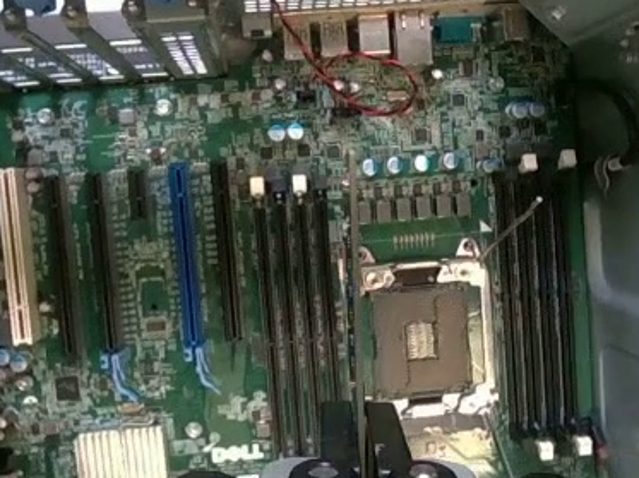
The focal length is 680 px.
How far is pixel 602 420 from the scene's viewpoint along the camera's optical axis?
0.356 meters

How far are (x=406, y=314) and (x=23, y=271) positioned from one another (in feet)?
0.629

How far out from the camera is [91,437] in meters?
0.337

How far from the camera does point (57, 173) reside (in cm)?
33.3

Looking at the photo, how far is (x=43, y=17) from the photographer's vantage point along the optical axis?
0.226 m

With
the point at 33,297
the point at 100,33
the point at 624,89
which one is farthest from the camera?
the point at 33,297

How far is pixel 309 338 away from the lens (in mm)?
347

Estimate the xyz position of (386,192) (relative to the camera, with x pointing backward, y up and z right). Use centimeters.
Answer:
(-34.8, 2.4, 3.4)

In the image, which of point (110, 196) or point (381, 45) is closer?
point (381, 45)

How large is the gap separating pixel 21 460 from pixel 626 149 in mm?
334

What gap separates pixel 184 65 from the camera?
30.4cm

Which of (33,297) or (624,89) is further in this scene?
(33,297)

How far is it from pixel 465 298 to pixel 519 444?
0.267 feet

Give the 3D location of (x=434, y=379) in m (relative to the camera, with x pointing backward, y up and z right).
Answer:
(-0.354, -0.073, 0.060)

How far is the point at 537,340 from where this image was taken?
359 mm

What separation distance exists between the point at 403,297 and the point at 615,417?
123mm

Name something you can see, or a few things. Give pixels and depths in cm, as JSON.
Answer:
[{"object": "CPU socket", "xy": [425, 343], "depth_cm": 35.3}]

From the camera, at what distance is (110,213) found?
33.6 centimetres
